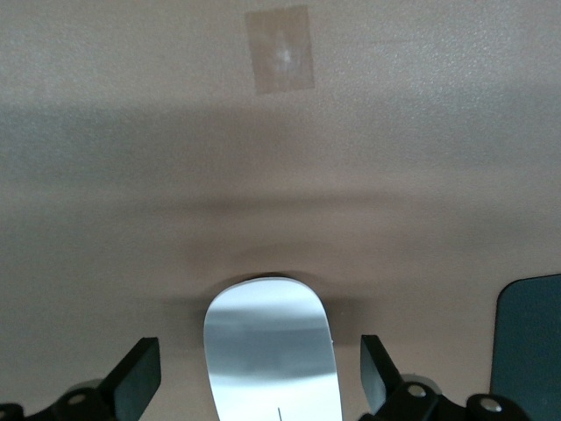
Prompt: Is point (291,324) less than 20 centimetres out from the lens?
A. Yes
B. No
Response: A

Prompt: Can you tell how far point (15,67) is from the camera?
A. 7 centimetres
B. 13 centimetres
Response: B

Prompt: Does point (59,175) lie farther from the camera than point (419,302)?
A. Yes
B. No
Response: B

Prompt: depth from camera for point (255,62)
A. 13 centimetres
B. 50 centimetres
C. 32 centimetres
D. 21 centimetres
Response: A

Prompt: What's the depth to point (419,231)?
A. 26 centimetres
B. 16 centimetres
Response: B

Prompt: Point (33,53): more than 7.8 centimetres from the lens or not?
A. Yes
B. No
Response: A

